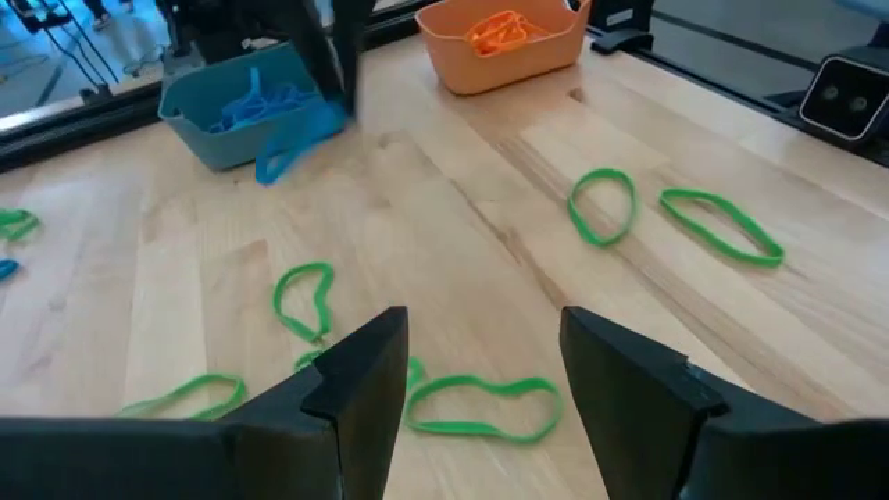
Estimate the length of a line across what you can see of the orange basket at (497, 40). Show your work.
Actual size ≈ 14.4 cm
Edges: (427, 47), (581, 47)
Apparent size = 581 − 427 = 154 px
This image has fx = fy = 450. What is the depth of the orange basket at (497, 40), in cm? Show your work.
Distance from the camera = focal length × actual size ÷ apparent size = 450 × 14.4 ÷ 154 = 42.1 cm
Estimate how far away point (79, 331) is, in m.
0.288
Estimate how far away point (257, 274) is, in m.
0.299
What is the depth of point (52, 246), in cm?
36.1
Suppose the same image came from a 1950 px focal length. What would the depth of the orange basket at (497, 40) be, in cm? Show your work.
Distance from the camera = focal length × actual size ÷ apparent size = 1950 × 14.4 ÷ 154 = 182.3 cm
